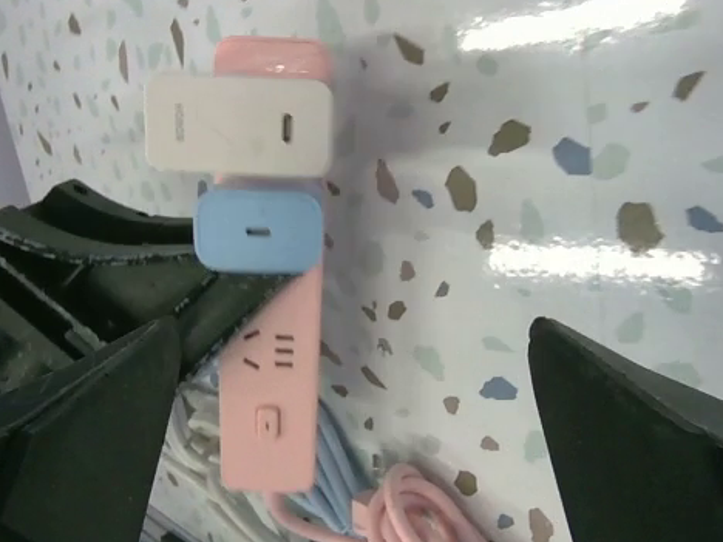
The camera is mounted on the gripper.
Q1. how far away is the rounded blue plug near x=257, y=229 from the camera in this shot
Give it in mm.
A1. Around 204 mm.

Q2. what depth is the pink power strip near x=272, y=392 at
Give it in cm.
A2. Around 26.6 cm.

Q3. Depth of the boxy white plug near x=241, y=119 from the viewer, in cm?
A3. Around 18.4 cm.

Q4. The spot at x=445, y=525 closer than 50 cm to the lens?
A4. Yes.

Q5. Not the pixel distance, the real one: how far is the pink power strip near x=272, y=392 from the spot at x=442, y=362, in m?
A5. Around 0.079 m.

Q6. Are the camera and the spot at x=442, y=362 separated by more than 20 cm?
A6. Yes.

